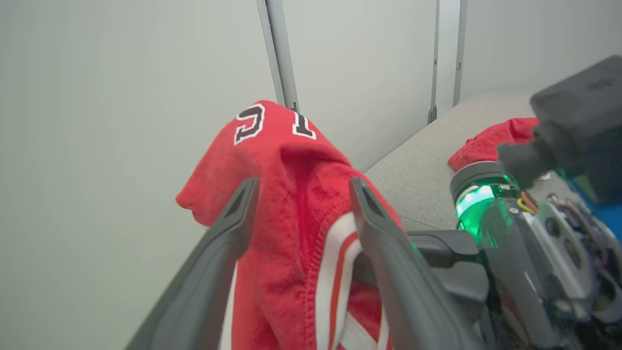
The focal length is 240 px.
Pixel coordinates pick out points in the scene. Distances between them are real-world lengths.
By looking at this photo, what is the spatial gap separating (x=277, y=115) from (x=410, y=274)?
0.367ft

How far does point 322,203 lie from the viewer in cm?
11.0

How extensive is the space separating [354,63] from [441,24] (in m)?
0.826

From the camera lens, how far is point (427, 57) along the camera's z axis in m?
1.262

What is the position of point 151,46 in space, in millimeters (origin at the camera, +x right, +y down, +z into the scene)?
(-293, -221, 423)

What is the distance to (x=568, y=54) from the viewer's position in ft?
2.996

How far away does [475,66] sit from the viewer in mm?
1257

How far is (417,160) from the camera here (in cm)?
55.4

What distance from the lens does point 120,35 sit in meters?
0.387

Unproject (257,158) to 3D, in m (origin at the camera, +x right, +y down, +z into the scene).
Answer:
(-0.026, -0.004, 0.117)

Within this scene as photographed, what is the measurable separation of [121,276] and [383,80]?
1.066m

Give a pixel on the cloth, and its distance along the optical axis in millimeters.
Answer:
(291, 155), 119 millimeters

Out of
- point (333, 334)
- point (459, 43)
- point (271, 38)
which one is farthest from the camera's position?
point (459, 43)

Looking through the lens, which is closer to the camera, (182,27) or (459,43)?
(182,27)

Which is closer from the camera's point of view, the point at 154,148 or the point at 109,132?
the point at 109,132

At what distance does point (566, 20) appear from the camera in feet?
2.880

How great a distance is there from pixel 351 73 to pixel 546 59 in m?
0.914

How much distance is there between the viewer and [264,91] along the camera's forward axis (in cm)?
61.4
